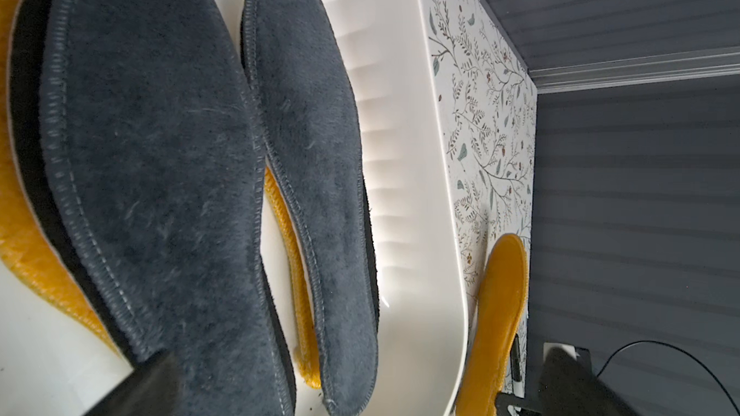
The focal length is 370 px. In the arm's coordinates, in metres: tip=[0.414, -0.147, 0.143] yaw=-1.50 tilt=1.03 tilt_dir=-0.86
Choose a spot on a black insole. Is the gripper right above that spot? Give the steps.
Black insole: at (29, 75)
Where the gripper would land: (184, 305)
Error right in the picture: about -0.049 m
Error up in the picture: about 0.078 m
Picture right, in the arm's axes = (cos(yaw), sin(yaw)) = (cos(-1.50), sin(-1.50)) = (0.071, -0.997)
Picture up, in the arm's axes = (-sin(yaw), cos(yaw)) = (0.997, 0.071)
Move = error right * picture right + error up * picture up = -0.049 * (0.071, -0.997) + 0.078 * (0.997, 0.071) = (0.074, 0.054) m
Goal = tip + move = (0.414, -0.147) + (0.074, 0.054) = (0.488, -0.093) m
Distance to move = sqrt(0.074^2 + 0.054^2) = 0.092 m
Lined up (within 0.02 m)? 0.092 >= 0.02, so no
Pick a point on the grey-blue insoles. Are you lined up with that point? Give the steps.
Grey-blue insoles: at (162, 172)
Where the gripper would land: (184, 305)
Error right in the picture: about -0.010 m
Error up in the picture: about 0.049 m
Picture right, in the arm's axes = (cos(yaw), sin(yaw)) = (cos(-1.50), sin(-1.50)) = (0.071, -0.997)
Picture up, in the arm's axes = (-sin(yaw), cos(yaw)) = (0.997, 0.071)
Move = error right * picture right + error up * picture up = -0.010 * (0.071, -0.997) + 0.049 * (0.997, 0.071) = (0.048, 0.013) m
Goal = tip + move = (0.414, -0.147) + (0.048, 0.013) = (0.462, -0.134) m
Distance to move = sqrt(0.048^2 + 0.013^2) = 0.050 m
Lined up (within 0.02 m)? 0.050 >= 0.02, so no
